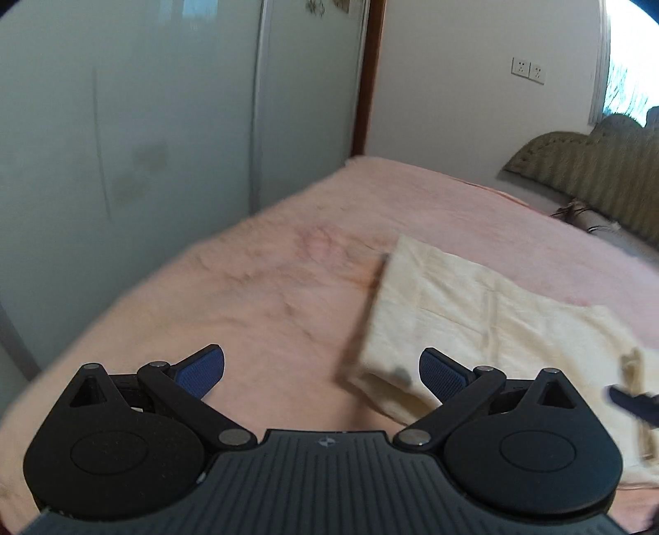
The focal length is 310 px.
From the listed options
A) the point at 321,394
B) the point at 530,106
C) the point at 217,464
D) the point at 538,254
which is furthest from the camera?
the point at 530,106

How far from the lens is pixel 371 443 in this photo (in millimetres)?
60

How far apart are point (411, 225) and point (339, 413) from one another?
11.80 inches

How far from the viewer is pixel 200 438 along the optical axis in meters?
0.061

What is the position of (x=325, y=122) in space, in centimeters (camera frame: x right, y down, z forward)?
(-2.1, -61.7, 111.6)

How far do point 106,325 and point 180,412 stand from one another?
0.217 m

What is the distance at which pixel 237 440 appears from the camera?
61mm

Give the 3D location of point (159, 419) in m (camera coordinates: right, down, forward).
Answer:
(-0.042, 0.034, 0.061)

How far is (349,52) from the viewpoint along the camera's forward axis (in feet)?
3.503

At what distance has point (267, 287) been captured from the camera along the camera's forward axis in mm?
271

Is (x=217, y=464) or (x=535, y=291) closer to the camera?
(x=217, y=464)

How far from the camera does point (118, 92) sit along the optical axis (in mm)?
383

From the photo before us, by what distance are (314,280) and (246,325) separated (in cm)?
8.1

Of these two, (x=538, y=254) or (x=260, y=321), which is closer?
(x=260, y=321)

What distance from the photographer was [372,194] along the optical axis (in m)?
0.489

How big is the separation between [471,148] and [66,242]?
58.78 inches

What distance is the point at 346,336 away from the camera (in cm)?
23.8
